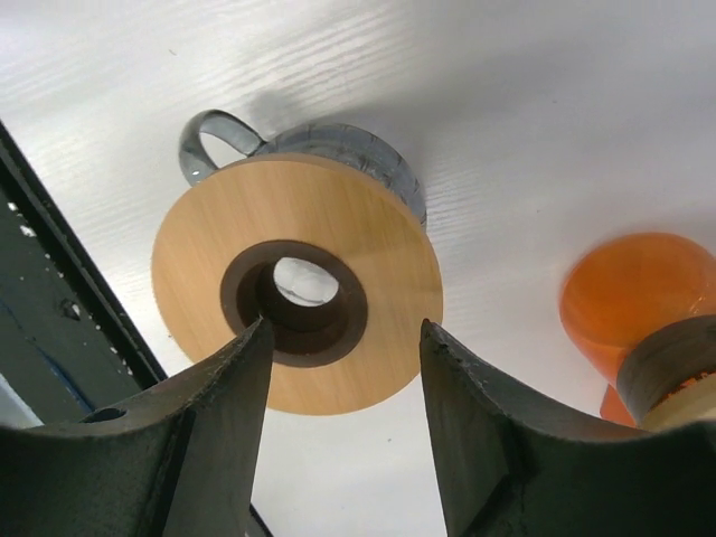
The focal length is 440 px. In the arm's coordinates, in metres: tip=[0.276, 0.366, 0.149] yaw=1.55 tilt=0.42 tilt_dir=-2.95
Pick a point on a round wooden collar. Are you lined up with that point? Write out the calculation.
Round wooden collar: pixel (347, 351)
Spot straight below the gripper: (353, 294)
Gap right in the image ≈ -0.002 m
Gap up in the image ≈ -0.028 m
Image right, in the arm's axes = (cos(yaw), sin(yaw)) = (cos(1.55), sin(1.55)) = (0.021, 1.000)
Image up, in the arm's axes = (-sin(yaw), cos(yaw)) = (-1.000, 0.021)
Move = gap right · image right + gap up · image up = -0.002 · (0.021, 1.000) + (-0.028) · (-1.000, 0.021) = (0.028, -0.003) m
Target = tip + move = (0.276, 0.366) + (0.028, -0.003) = (0.304, 0.363) m
Distance to move = √(0.028² + (-0.003)²) = 0.028 m
Lined up (within 0.02 m)? 0.028 ≥ 0.02, so no
